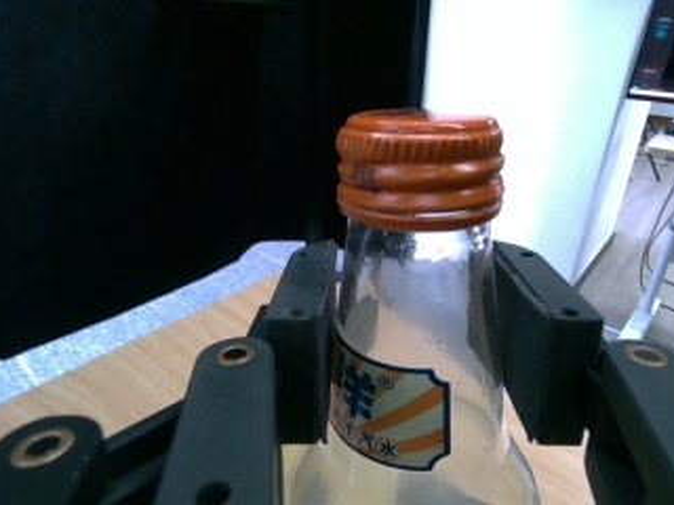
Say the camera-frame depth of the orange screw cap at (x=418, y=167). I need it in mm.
72
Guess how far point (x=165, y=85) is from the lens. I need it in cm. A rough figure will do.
125
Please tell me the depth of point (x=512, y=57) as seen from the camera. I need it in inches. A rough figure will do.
60
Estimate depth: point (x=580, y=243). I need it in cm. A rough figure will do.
166
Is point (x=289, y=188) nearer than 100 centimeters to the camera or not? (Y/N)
N
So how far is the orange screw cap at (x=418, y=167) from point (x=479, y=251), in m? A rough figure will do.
0.02
